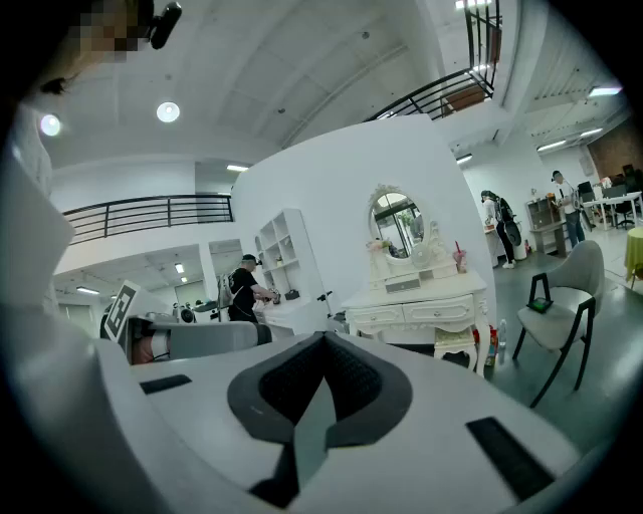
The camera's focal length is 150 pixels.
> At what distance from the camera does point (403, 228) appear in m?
1.21
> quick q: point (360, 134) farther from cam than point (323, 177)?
No.
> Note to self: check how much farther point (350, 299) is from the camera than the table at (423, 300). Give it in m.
0.50
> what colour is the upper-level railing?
Black
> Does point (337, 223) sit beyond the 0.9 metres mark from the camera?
Yes.
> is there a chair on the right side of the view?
Yes, there's a chair on the right.
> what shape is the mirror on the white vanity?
The mirror is oval.
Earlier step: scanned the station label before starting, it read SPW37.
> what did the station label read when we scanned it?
SPW37
